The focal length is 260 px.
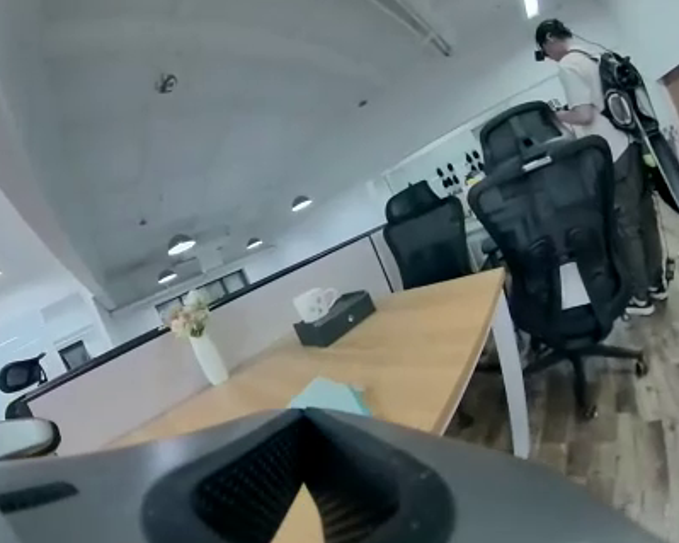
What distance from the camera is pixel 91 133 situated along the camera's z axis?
195.8cm

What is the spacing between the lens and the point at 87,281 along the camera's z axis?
2.836 meters

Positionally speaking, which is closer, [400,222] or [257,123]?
[400,222]

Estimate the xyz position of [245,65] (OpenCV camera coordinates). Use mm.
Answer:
(-1066, -2550, 2541)

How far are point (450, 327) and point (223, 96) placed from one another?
374.2 centimetres

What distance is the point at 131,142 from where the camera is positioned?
2495 mm

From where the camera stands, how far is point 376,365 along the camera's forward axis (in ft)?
1.647

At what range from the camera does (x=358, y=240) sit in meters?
1.544

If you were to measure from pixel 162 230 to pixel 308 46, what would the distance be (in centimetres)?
429.1

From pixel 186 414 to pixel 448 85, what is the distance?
5626mm

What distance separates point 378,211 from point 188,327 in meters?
5.594

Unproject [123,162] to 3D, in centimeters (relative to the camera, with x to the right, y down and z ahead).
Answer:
(-293.1, -156.1, 267.4)

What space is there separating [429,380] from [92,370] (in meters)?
0.913

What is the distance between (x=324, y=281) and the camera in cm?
127.5

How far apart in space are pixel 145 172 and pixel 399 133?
4929mm

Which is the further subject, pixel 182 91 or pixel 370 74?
pixel 370 74

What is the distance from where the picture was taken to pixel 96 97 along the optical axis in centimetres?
166.0

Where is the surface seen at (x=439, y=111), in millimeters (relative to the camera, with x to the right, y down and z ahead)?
(1931, -2971, 4317)

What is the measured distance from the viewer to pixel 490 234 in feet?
2.989

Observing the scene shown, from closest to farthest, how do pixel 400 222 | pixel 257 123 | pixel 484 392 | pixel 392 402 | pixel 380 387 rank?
pixel 392 402, pixel 380 387, pixel 484 392, pixel 400 222, pixel 257 123

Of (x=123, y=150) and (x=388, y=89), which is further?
(x=388, y=89)

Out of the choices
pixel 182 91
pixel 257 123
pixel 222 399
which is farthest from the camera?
pixel 257 123

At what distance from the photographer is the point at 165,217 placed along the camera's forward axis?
14.448ft
